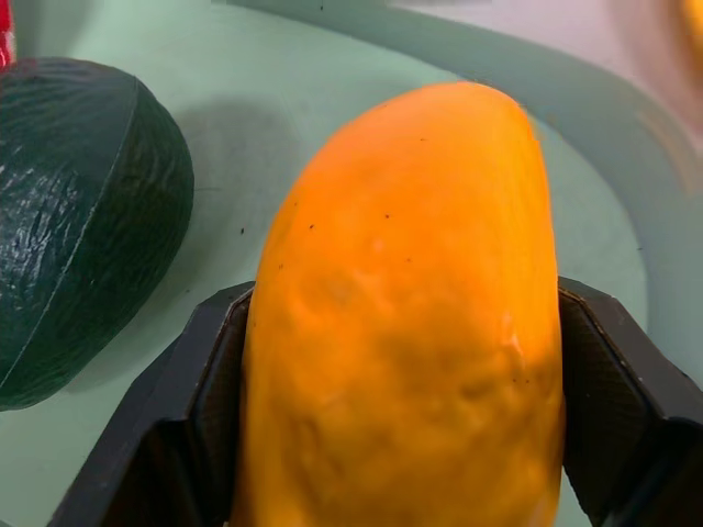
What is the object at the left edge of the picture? It is a rounded, shiny dark green object that looks like an avocado.
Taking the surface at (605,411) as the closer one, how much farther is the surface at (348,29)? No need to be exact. Around 9 centimeters deeper.
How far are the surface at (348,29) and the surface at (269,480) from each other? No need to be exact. It comes to 14 centimeters.
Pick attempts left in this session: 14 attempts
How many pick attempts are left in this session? There are 14 attempts left in this session.
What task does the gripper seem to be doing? Grasping an orange-yellow fruit-like object
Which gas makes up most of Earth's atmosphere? Nitrogen
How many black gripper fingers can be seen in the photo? Two
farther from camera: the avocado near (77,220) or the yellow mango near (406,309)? The avocado is more distant.
